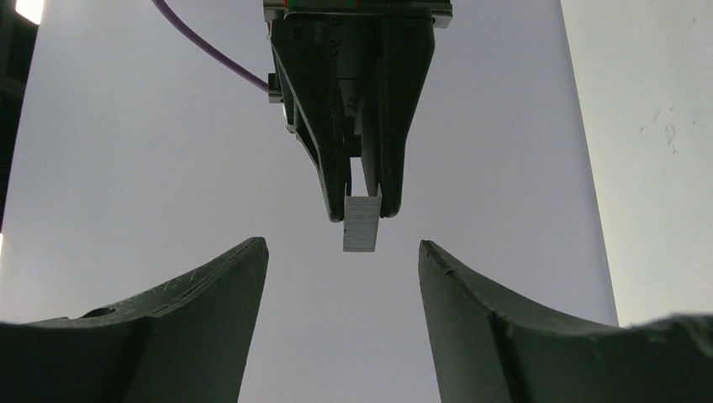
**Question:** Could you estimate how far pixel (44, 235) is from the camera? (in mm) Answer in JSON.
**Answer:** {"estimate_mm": 745}

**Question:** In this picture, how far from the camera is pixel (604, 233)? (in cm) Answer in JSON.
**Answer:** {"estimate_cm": 60}

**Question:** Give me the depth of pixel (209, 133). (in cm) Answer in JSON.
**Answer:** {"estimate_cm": 73}

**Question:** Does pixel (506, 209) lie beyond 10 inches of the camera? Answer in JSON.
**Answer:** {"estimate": true}

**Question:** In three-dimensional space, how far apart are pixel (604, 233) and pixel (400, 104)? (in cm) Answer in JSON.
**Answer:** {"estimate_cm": 62}

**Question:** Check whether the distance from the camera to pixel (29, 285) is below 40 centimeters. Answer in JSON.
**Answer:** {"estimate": false}

